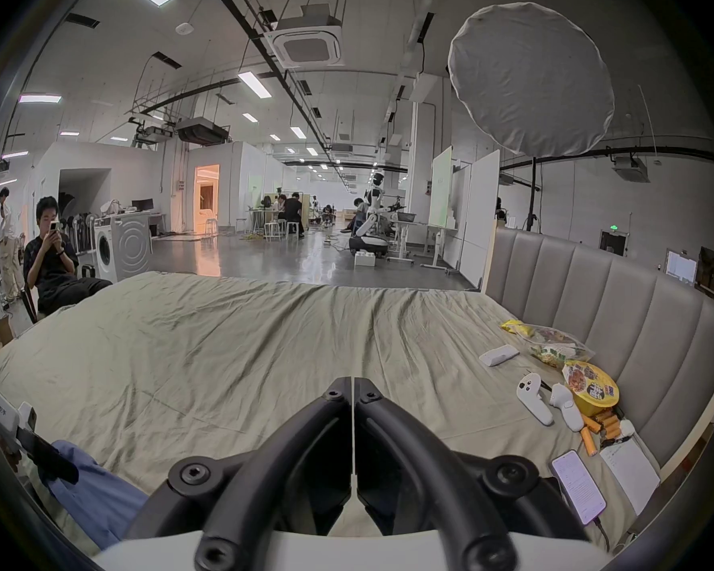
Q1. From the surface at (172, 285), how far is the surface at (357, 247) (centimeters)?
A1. My estimate is 336.2 cm.

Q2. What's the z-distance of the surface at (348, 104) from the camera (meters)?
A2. The camera is 5.790 m from the surface at (348, 104).

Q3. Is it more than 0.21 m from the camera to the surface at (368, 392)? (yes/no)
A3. no

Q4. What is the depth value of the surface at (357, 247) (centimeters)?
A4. Looks like 401.0 cm.

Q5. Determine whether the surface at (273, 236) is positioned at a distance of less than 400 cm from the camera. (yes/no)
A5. no

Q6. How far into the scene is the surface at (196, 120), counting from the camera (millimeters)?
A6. The surface at (196, 120) sits about 4132 mm away.

